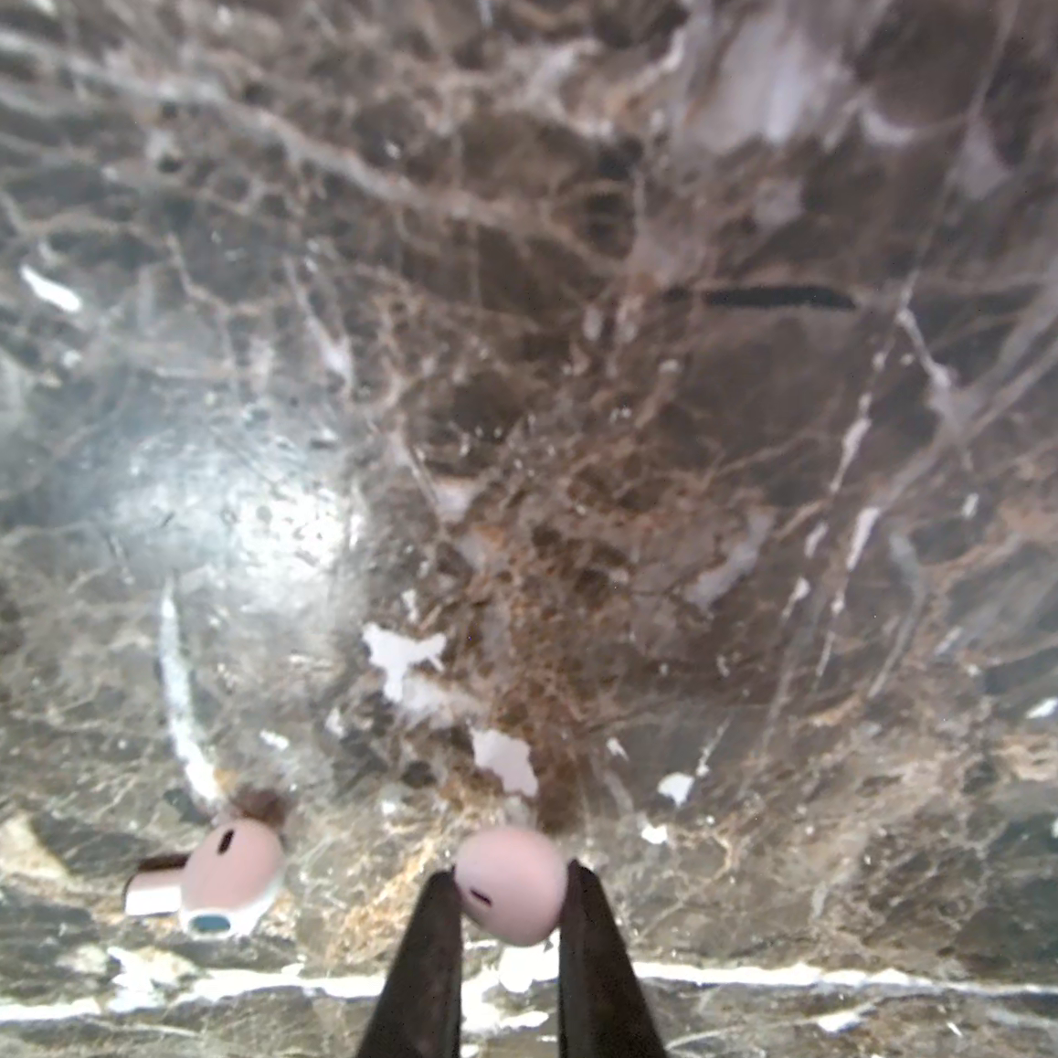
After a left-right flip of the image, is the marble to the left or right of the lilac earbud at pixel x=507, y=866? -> left
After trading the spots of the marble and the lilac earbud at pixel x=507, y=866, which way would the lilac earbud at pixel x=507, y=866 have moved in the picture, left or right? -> right
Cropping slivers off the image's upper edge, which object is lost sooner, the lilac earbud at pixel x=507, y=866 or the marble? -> the marble
